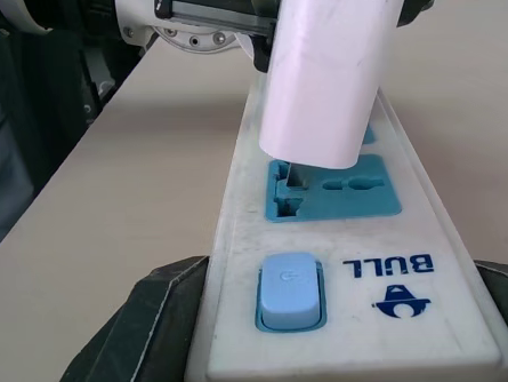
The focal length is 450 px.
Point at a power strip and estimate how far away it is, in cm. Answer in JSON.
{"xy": [409, 350], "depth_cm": 7.2}
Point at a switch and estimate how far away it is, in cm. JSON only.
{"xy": [290, 305], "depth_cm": 7.8}
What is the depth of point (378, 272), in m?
0.087
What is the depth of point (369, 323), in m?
0.078
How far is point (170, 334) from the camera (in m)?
0.069
